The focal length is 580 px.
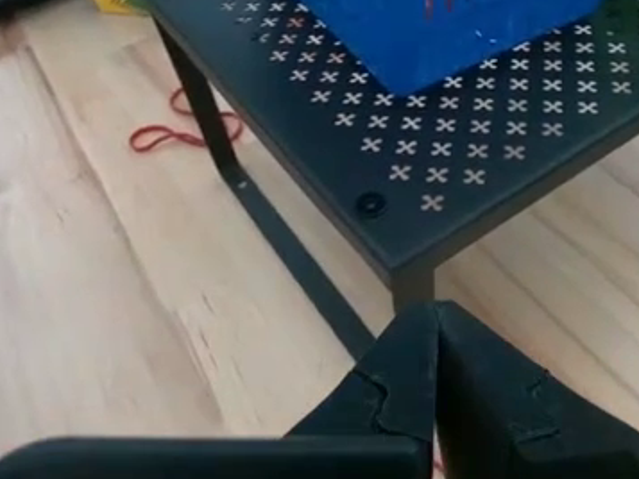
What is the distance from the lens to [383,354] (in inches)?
3.15

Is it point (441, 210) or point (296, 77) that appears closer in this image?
point (441, 210)

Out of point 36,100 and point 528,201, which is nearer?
point 528,201

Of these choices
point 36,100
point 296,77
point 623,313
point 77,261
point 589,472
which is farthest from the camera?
point 36,100

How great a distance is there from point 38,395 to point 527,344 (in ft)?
0.813

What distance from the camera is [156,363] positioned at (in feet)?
1.020

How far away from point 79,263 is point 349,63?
0.227 meters

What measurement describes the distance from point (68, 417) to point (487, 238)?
0.772 feet

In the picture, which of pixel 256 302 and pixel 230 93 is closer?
pixel 230 93

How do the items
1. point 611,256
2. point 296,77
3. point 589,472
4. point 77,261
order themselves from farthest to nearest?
point 77,261, point 611,256, point 296,77, point 589,472

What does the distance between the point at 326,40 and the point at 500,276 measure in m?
0.157

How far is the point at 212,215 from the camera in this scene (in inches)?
14.41

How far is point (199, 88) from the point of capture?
33.6 cm

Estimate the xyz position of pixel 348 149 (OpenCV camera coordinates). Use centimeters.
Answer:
(1.0, -2.9, 18.5)

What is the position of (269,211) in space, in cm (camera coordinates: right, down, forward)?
(-2.9, -1.7, 35.9)

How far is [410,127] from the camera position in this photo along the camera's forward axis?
18.7 centimetres

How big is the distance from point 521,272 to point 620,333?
2.27 inches

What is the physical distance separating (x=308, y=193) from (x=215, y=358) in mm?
150

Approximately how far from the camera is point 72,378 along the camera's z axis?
0.315m

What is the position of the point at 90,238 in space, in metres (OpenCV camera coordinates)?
(-0.138, -0.001, 0.372)

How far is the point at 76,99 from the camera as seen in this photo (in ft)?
1.519

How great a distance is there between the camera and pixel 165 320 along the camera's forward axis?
0.326 metres

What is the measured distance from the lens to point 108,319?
33.4cm
